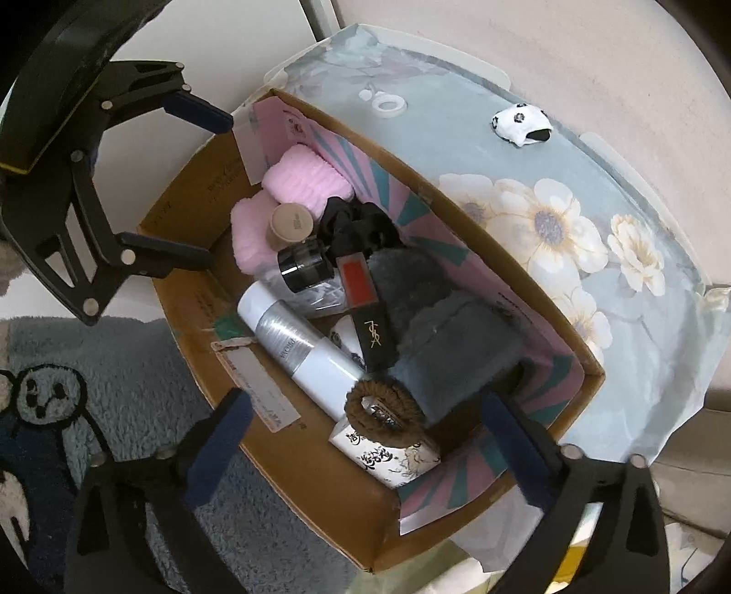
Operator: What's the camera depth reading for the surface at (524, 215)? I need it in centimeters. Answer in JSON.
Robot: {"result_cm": 21.1}
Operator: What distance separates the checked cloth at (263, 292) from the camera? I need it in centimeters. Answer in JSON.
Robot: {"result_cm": null}
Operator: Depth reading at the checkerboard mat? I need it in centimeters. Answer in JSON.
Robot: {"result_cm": null}
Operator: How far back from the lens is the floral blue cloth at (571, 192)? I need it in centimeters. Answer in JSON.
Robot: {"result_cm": 20.5}
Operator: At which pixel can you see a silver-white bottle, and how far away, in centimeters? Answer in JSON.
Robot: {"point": [297, 347], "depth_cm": 19.4}
